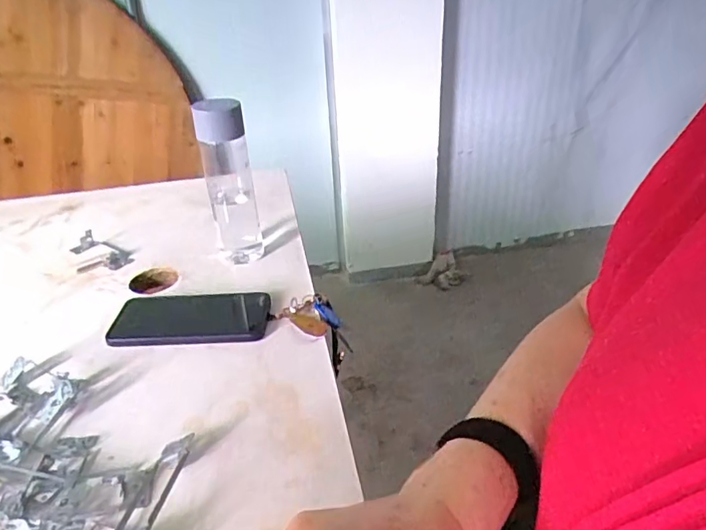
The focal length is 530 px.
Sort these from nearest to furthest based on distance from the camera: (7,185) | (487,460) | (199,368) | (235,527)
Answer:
1. (487,460)
2. (235,527)
3. (199,368)
4. (7,185)

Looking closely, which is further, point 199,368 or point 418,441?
point 418,441

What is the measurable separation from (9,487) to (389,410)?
105.0 centimetres

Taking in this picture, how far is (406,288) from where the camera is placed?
180.0cm

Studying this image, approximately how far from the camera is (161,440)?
1.468 ft

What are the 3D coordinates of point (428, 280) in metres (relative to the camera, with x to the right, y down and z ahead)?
(0.257, 0.054, 1.820)

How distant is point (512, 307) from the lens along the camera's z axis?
1.726 metres

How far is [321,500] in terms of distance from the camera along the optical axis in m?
0.389

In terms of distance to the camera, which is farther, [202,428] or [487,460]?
[202,428]

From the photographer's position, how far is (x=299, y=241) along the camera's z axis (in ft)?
2.332

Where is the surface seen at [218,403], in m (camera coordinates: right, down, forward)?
(-0.119, 0.123, 0.472)

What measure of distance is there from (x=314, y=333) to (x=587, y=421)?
13.28 inches

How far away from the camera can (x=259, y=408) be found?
46.2 centimetres

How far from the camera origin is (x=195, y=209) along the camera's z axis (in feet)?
2.637

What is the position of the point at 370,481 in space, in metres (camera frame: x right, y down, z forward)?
(0.040, 0.492, 1.211)

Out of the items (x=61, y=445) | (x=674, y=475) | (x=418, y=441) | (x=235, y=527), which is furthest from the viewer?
(x=418, y=441)

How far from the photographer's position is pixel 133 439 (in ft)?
1.481

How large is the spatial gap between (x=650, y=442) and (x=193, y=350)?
0.433 m

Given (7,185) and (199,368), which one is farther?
(7,185)

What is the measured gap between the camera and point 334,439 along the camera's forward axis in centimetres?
43.1

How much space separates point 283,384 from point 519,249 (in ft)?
5.139

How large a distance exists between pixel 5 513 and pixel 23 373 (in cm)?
17.2

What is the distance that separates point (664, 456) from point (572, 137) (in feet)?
6.029
